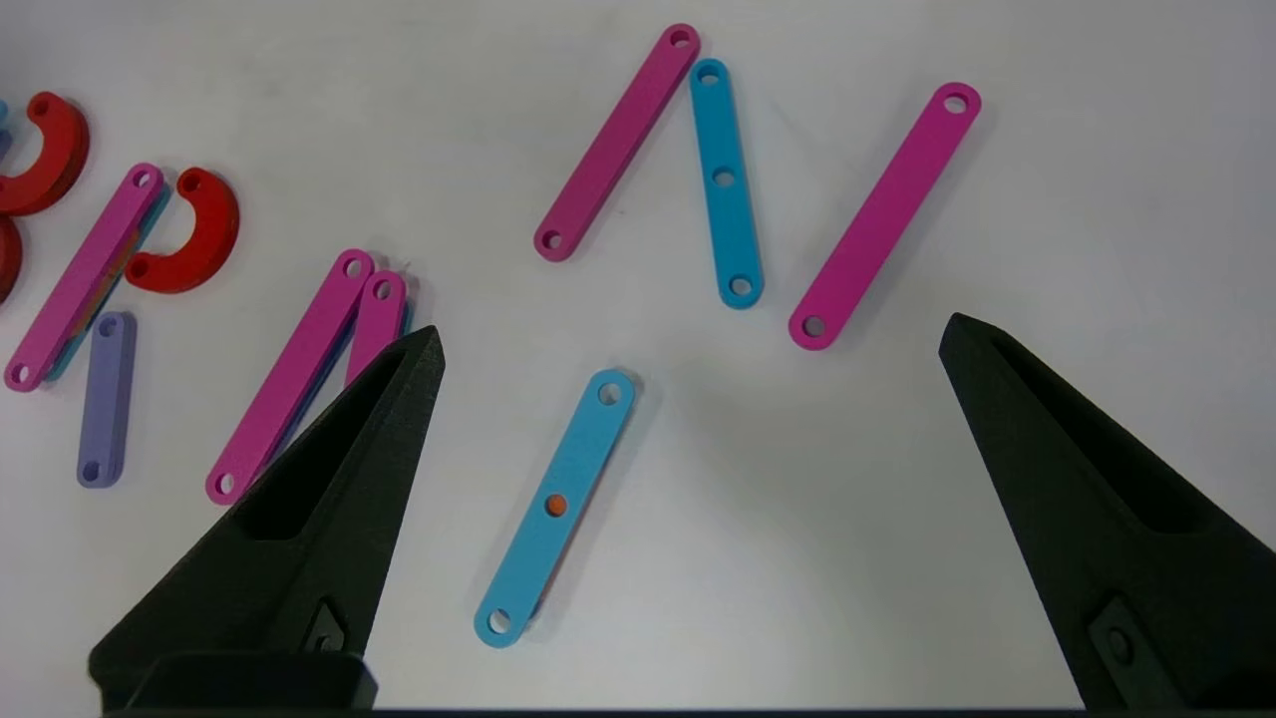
Operator: Please check if the pink bar near 932,141's width goes beyond 0.05 m. Format: JSON
Robot: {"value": false}
Operator: What is the real-world size of the pink bar near 932,141 at its longest? In meters, please. Format: JSON
Robot: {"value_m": 0.130}
Operator: Out of the short purple plastic bar near 104,430 and the pink bar near 932,141, which one is the farther away? Format: JSON
Robot: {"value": "short purple plastic bar"}
